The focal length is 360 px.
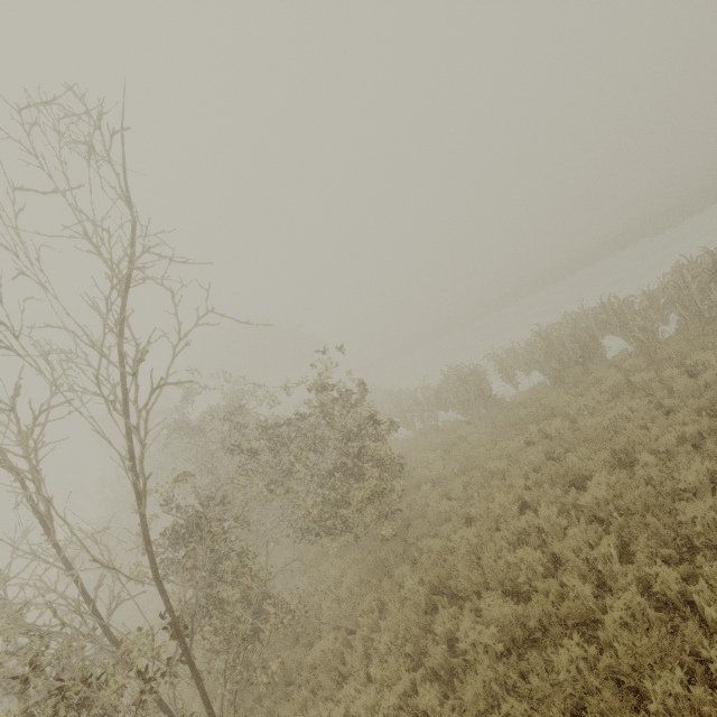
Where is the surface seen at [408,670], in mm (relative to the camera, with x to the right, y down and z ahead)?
(837, 5239, 6020)

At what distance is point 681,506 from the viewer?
17.9ft

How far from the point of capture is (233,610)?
21.9ft

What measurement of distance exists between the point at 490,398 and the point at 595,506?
23.7 feet

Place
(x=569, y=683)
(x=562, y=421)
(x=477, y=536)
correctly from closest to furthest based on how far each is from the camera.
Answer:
(x=569, y=683) < (x=477, y=536) < (x=562, y=421)

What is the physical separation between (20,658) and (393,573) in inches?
263

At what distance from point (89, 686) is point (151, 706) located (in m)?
0.81

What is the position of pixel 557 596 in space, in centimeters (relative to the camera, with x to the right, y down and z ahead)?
(302, 362, 545)

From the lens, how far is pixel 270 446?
28.7ft

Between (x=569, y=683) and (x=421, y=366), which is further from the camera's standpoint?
(x=421, y=366)

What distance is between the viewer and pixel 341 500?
31.0ft

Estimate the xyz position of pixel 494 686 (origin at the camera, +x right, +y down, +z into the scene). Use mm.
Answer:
(1707, 4110, 4496)

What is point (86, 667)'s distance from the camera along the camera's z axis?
14.2 ft

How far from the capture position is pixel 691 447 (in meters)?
6.64

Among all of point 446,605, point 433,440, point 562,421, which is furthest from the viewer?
point 433,440

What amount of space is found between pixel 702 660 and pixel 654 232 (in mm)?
33971

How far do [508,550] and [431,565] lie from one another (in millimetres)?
1560

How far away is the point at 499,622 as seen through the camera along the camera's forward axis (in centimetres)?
532

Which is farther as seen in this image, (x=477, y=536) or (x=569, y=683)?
(x=477, y=536)

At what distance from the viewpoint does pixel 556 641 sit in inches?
185

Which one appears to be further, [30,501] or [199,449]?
[199,449]
